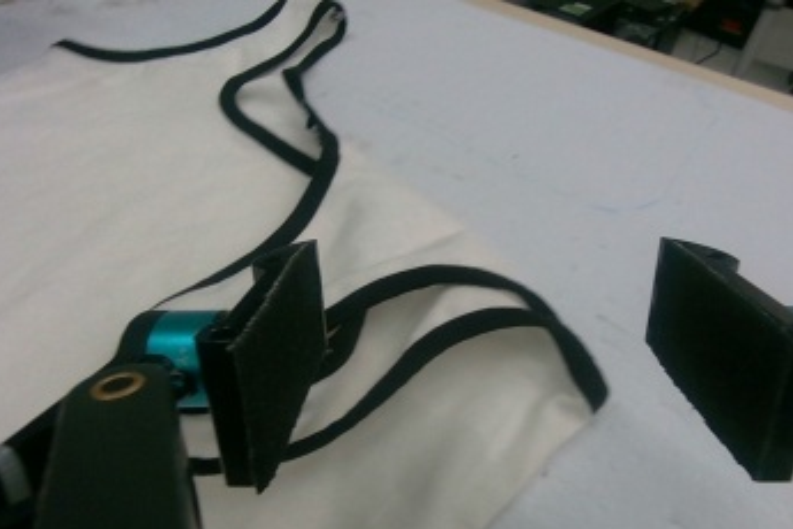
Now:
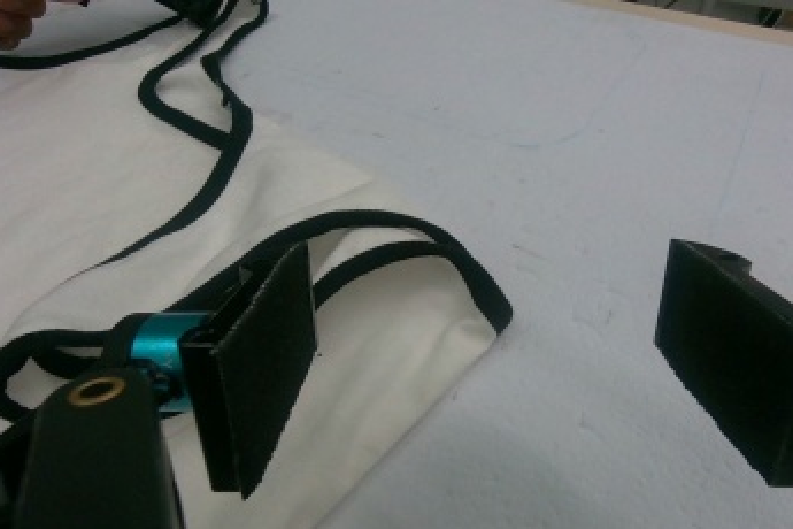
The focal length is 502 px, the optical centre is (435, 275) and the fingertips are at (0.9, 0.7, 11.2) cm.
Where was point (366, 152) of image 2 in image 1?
[452, 198]
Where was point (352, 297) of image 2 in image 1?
[456, 362]
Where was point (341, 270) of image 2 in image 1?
[443, 330]
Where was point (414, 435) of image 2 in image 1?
[508, 513]
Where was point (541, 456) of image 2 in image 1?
out of view
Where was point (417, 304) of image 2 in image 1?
[513, 374]
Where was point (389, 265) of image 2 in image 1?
[491, 332]
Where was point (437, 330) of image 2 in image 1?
[531, 401]
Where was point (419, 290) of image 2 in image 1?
[516, 360]
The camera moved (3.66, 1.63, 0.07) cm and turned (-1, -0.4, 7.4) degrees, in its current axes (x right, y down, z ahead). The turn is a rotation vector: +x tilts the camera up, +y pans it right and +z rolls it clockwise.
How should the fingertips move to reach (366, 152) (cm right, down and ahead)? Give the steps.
In image 1: (452, 198)
Lens distortion: small
With the camera's turn undone = (452, 198) rotated by (1, 0.4, -7.4) degrees = (445, 187)
Shift in x = 445 - 366 = 79 px
Pixels from centre = 445 - 435 = 10 px
Depth = (focal length * move right - pixels from centre * move ahead) / shift = (502 * 3.66 - 10 * 0.07) / 79 = (1837.32 - 0.7) / 79 = 1836.62 / 79 = 23.2 cm
Right of the camera = (x - centre x) * depth / focal length = (366 - 435) * 23.2 / 502 = -3.2 cm
Down from the camera = (y - centre y) * depth / focal length = (152 - 275) * 23.2 / 502 = -5.7 cm
From the fingertips = (right, down, depth) - fingertips = (-3.2, -5.7, 23.2) - (0.9, 0.7, 11.2) = (-4.1, -6.4, 12.0) cm
Would the fingertips close on that exact spot? no
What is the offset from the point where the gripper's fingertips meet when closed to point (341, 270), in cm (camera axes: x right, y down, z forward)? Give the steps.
In image 1: (443, 330)
Lens distortion: small
With the camera's turn undone = (443, 330) rotated by (1, 0.4, -7.4) degrees = (453, 319)
Shift in x = 453 - 341 = 112 px
Pixels from centre = 453 - 435 = 18 px
Depth = (focal length * move right - pixels from centre * move ahead) / shift = (502 * 3.66 - 18 * 0.07) / 112 = (1837.32 - 1.26) / 112 = 1836.06 / 112 = 16.4 cm
Right of the camera = (x - centre x) * depth / focal length = (341 - 435) * 16.4 / 502 = -3.1 cm
Down from the camera = (y - centre y) * depth / focal length = (270 - 275) * 16.4 / 502 = -0.2 cm
From the fingertips = (right, down, depth) - fingertips = (-3.1, -0.2, 16.4) - (0.9, 0.7, 11.2) = (-4.0, -0.9, 5.2) cm
Would the fingertips close on that exact spot? no
